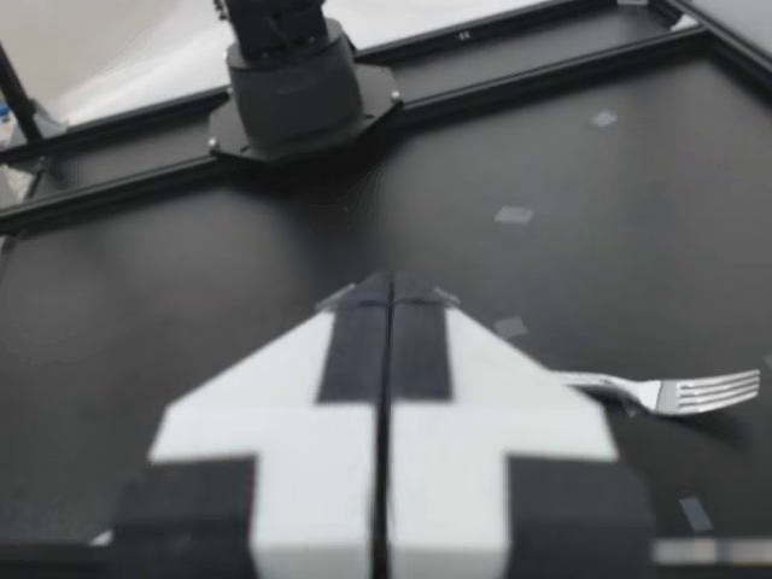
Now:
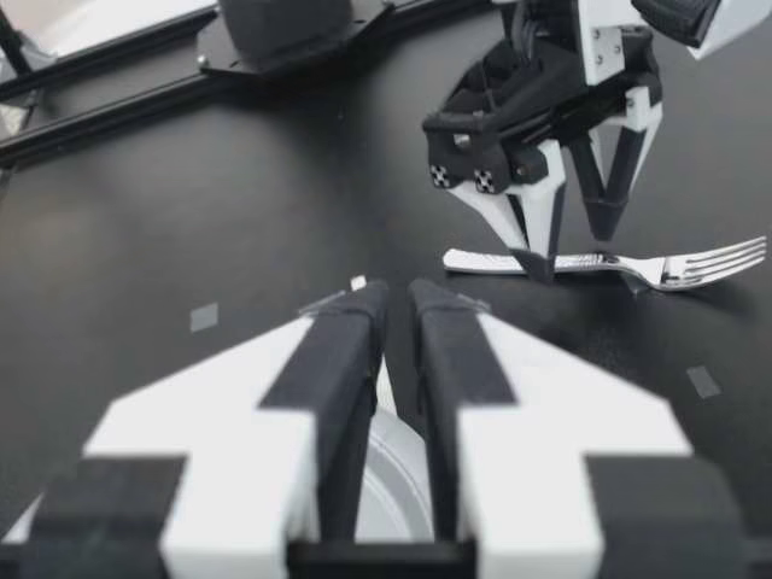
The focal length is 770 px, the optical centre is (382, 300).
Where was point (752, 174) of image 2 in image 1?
[745, 301]
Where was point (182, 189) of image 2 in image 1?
[186, 272]
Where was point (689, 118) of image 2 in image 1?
[685, 239]
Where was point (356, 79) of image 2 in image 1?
[362, 172]
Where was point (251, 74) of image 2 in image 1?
[260, 160]
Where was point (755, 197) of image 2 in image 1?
[748, 325]
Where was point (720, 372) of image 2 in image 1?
[713, 505]
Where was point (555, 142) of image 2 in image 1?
moved
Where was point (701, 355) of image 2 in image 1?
[695, 485]
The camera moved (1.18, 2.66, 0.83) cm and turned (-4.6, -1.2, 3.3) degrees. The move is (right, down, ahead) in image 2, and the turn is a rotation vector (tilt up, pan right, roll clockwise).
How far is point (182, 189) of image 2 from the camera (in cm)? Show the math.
Same point in image 1: (186, 272)
Lens distortion: small
Corrected for the turn = (186, 272) rotated by (4.6, 1.2, -3.3) degrees = (199, 221)
Parallax in y = 221 - 189 = 32 px
Pixels from centre = 221 - 300 = -79 px
Depth = (focal length * move down - pixels from centre * move ahead) / parallax = (770 * 2.66 - (-79) * 0.83) / 32 = (2048.2 - (-65.57)) / 32 = 2113.77 / 32 = 66.1 cm
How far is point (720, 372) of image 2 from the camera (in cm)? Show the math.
Same point in image 1: (713, 505)
Lens distortion: small
Corrected for the turn = (713, 505) rotated by (4.6, 1.2, -3.3) degrees = (736, 422)
Parallax in y = 422 - 372 = 50 px
Pixels from centre = 422 - 300 = 122 px
Depth = (focal length * move down - pixels from centre * move ahead) / parallax = (770 * 2.66 - 122 * 0.83) / 50 = (2048.2 - 101.26) / 50 = 1946.94 / 50 = 38.9 cm
